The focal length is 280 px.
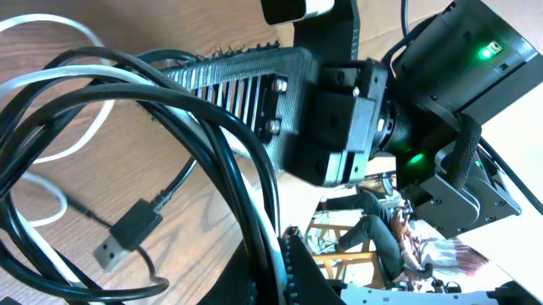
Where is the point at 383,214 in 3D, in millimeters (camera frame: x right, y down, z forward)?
(749, 422, 1865)

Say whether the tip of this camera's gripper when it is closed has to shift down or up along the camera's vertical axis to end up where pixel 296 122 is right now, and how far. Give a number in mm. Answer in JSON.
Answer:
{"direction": "up", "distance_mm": 50}

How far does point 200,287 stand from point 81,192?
0.711 ft

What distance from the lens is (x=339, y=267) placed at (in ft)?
6.635

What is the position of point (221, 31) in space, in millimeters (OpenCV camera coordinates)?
(-110, -257, 583)

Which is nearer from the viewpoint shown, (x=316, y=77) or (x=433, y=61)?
(x=316, y=77)

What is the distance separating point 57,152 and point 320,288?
325 mm

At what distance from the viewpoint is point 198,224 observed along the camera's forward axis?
16.83 inches

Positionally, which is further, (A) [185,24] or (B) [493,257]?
(A) [185,24]

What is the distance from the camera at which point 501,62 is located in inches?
6.15

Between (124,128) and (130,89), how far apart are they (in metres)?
0.319

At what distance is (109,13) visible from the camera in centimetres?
36.6

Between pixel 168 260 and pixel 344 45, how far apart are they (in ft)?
1.144

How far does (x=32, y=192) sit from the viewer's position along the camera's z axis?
10.25 inches

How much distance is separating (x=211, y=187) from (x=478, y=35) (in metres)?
0.404

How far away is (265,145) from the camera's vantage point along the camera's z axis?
0.451 feet

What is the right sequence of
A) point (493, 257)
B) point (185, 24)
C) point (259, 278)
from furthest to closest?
point (185, 24) → point (493, 257) → point (259, 278)

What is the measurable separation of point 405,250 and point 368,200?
0.376 m

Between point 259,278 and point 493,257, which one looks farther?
point 493,257

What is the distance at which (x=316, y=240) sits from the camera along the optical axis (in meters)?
2.120

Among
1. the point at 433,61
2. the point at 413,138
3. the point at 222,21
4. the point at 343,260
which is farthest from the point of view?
the point at 343,260

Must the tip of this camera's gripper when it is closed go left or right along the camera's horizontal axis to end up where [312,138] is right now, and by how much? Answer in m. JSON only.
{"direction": "right", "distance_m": 0.022}

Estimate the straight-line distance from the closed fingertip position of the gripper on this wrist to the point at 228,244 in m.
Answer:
0.408

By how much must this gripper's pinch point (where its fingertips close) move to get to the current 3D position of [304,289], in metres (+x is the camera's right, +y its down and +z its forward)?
(0.008, -0.004, -0.035)

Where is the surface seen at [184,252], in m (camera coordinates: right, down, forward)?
(-0.128, 0.143, 0.396)

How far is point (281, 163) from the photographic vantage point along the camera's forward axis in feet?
0.476

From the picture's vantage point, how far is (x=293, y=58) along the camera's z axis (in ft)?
0.445
